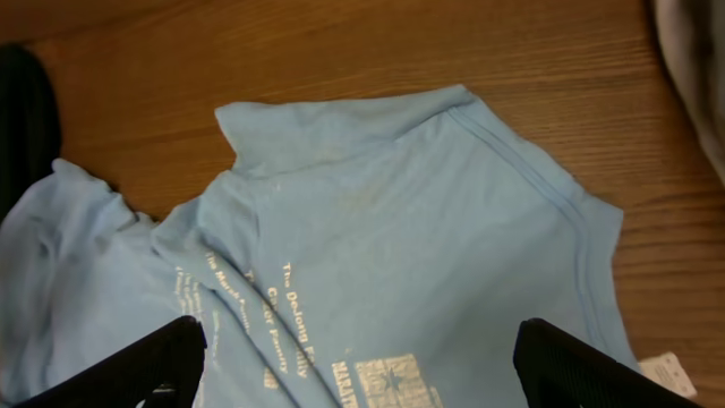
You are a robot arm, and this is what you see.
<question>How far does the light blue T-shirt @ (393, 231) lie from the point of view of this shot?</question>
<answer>About 11.9 inches.</answer>
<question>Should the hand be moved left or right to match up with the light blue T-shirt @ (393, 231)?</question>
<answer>Right.</answer>
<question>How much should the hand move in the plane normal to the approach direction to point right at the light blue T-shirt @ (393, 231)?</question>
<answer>1.1 inches right and 3.0 inches down.</answer>
